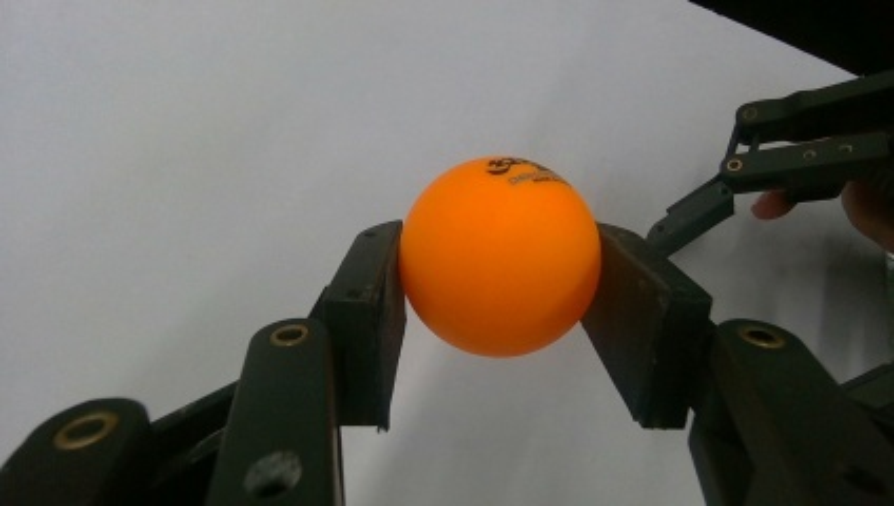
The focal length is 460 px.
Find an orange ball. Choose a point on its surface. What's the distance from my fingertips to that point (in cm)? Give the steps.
Where the fingertips would meet: pixel (487, 261), depth ≈ 11.2 cm
Orange ball: pixel (500, 256), depth ≈ 8.0 cm
Forward = object depth - fingertip depth = 8.0 - 11.2 = -3.2 cm
Right of the fingertips ≈ -0.1 cm
Down from the fingertips ≈ -0.1 cm
Total distance = sqrt(forward^2 + right^2 + down^2) = sqrt((-3.2)^2 + (-0.1)^2 + (-0.1)^2) = 3.2 cm
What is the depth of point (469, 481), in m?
0.161
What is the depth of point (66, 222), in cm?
17.8
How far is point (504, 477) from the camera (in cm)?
16.4
